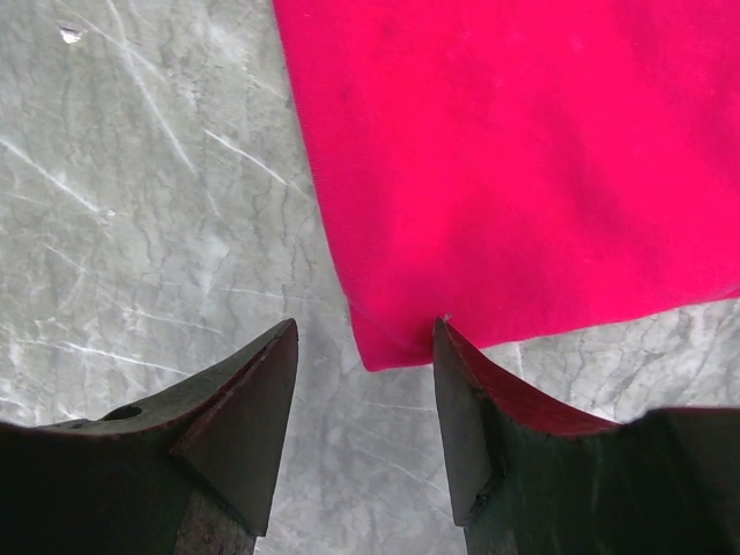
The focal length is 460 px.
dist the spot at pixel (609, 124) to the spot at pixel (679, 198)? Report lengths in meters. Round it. 0.03 metres
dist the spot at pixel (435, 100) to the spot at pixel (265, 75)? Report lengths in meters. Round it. 0.05 metres
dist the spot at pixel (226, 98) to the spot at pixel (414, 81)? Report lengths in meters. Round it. 0.06 metres
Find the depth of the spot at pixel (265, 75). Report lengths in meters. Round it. 0.14 metres
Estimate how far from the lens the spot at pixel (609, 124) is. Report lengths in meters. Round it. 0.13 metres
